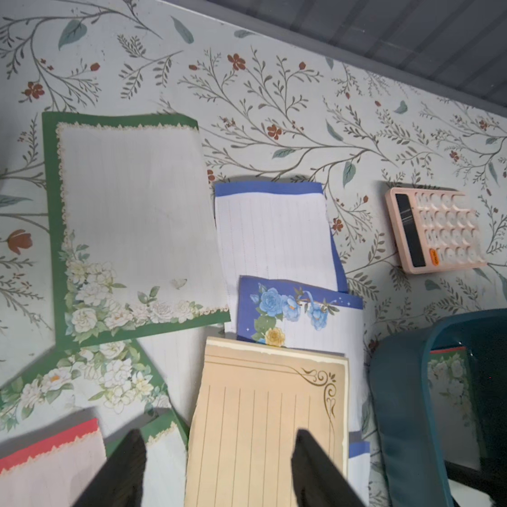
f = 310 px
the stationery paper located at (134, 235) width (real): 12.3 centimetres
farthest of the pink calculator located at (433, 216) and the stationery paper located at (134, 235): the pink calculator
